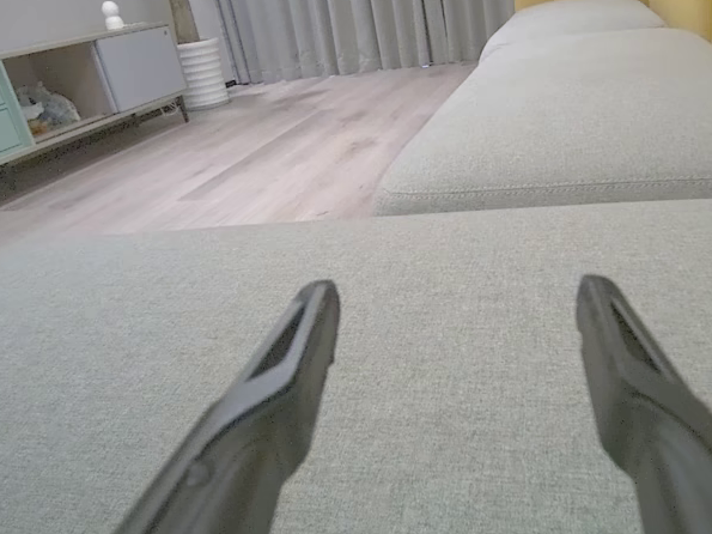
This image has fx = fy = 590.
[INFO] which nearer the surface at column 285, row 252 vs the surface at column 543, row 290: the surface at column 543, row 290
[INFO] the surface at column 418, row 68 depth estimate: 364.9 centimeters
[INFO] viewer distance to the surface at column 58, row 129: 261.8 centimeters
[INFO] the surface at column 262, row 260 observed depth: 45.2 centimeters
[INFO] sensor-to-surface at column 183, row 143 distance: 274.7 centimeters
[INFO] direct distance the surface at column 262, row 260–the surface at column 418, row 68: 346.0 centimeters
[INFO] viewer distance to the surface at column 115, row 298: 44.4 centimeters
